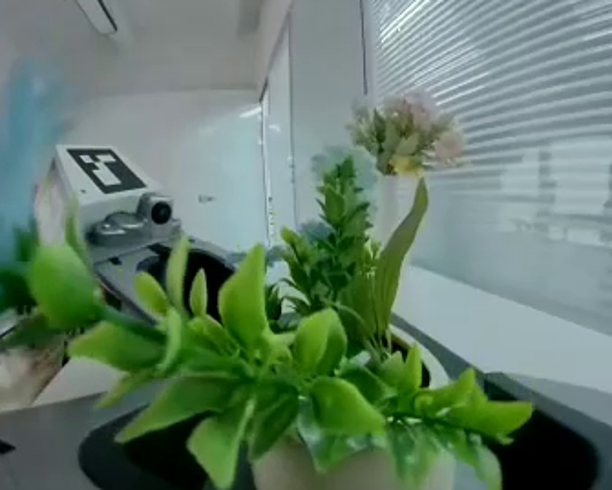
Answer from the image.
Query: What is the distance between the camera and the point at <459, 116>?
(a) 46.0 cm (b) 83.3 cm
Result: (a) 46.0 cm
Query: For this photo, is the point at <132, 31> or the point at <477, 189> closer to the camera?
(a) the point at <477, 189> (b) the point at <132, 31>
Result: (a) the point at <477, 189>
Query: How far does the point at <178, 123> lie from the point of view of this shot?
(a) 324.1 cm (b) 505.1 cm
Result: (a) 324.1 cm
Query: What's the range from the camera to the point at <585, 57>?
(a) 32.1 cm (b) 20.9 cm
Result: (b) 20.9 cm
